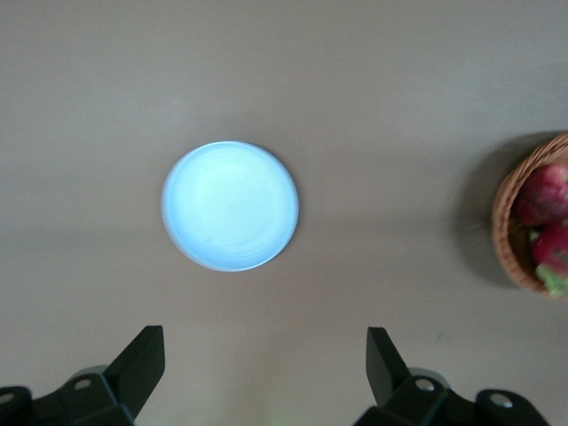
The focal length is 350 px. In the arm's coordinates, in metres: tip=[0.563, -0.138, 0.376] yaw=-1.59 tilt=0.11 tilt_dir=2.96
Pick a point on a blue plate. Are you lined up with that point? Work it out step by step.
Blue plate: at (229, 197)
Where the gripper would land: (284, 209)
Gap right in the image ~ -0.084 m
Gap up in the image ~ 0.019 m
Image right, in the arm's axes = (cos(yaw), sin(yaw)) = (cos(-1.59), sin(-1.59)) = (-0.019, -1.000)
Image up, in the arm's axes = (-sin(yaw), cos(yaw)) = (1.000, -0.019)
Move = gap right * image right + gap up * image up = -0.084 * (-0.019, -1.000) + 0.019 * (1.000, -0.019) = (0.021, 0.084) m
Goal = tip + move = (0.563, -0.138) + (0.021, 0.084) = (0.584, -0.054) m
Distance to move = sqrt(0.021**2 + 0.084**2) = 0.087 m
Lined up (within 0.02 m)? 0.087 >= 0.02, so no
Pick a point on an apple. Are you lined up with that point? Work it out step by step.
Apple: at (541, 201)
Where the gripper would land: (284, 209)
Gap right in the image ~ 0.333 m
Gap up in the image ~ 0.017 m
Image right, in the arm's axes = (cos(yaw), sin(yaw)) = (cos(-1.59), sin(-1.59)) = (-0.019, -1.000)
Image up, in the arm's axes = (-sin(yaw), cos(yaw)) = (1.000, -0.019)
Move = gap right * image right + gap up * image up = 0.333 * (-0.019, -1.000) + 0.017 * (1.000, -0.019) = (0.011, -0.333) m
Goal = tip + move = (0.563, -0.138) + (0.011, -0.333) = (0.574, -0.471) m
Distance to move = sqrt(0.011**2 + (-0.333)**2) = 0.333 m
Lined up (within 0.02 m)? 0.333 >= 0.02, so no
